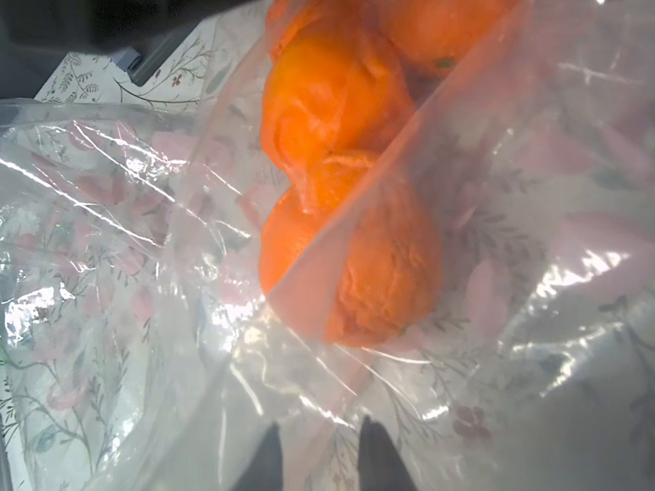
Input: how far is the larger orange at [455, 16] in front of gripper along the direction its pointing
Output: 0.136 m
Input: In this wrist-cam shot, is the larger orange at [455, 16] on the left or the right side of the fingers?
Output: Right
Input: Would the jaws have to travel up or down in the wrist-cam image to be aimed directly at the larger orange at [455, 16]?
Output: Up
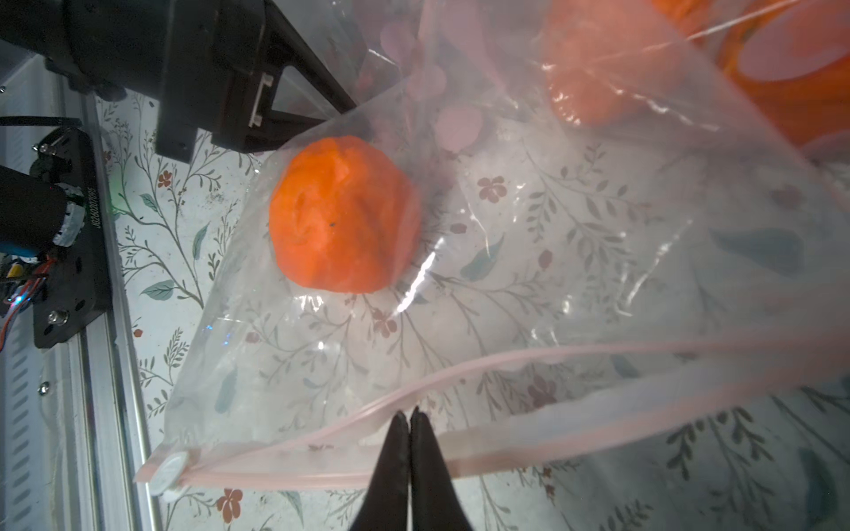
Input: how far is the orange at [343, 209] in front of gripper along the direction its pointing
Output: 0.061 m
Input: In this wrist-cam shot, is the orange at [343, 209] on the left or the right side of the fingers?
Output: Left
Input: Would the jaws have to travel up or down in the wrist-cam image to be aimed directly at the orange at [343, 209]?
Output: Up
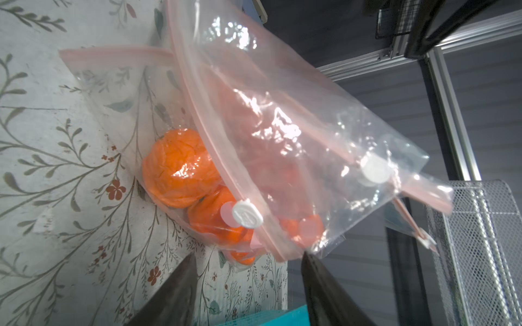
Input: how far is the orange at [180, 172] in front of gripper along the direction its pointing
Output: 0.063 m
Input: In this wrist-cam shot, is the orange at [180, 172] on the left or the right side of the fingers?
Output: Left
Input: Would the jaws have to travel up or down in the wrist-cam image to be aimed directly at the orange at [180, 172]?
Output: Up
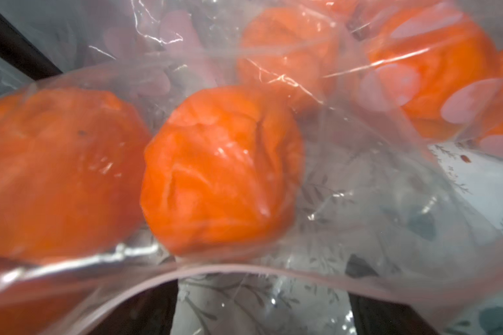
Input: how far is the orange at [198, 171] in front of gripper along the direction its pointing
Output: 0.009 m
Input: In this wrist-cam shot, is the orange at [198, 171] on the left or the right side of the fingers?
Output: Left
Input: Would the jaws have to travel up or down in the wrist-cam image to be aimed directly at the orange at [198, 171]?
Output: Up
